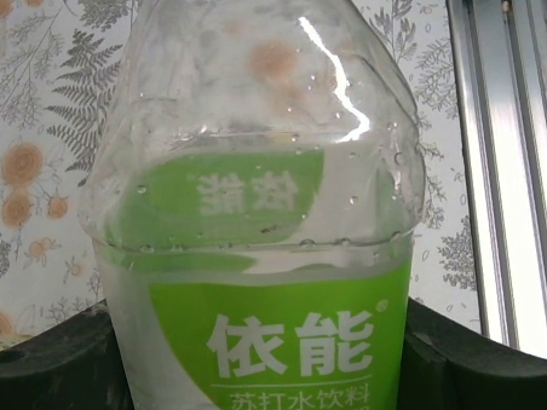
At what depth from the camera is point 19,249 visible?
15.43 inches

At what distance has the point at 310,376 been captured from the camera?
0.243 feet

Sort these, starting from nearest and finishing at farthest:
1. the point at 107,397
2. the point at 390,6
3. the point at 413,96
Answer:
the point at 107,397
the point at 413,96
the point at 390,6

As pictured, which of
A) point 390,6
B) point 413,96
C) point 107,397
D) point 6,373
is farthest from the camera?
point 390,6

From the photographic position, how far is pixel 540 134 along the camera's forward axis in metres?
0.36

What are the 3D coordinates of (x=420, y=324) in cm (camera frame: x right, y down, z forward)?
(2.8, 2.3, 9.2)

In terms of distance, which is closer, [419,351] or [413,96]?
[419,351]

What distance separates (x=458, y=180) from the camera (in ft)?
1.17

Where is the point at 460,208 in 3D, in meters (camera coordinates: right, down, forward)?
(0.138, 0.003, 0.352)

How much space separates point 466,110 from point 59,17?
378mm

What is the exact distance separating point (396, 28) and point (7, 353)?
15.46 inches

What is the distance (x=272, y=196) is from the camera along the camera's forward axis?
0.07 m

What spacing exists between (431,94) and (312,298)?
0.34 metres

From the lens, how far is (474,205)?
0.35 meters

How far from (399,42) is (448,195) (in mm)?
134

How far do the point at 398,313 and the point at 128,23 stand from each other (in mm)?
431

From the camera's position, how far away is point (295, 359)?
73 mm

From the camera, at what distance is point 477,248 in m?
0.34

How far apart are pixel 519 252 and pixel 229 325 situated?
324mm

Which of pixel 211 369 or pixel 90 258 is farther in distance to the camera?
pixel 90 258

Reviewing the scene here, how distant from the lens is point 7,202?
0.41m

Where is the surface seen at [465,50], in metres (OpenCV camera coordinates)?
(0.154, -0.124, 0.383)
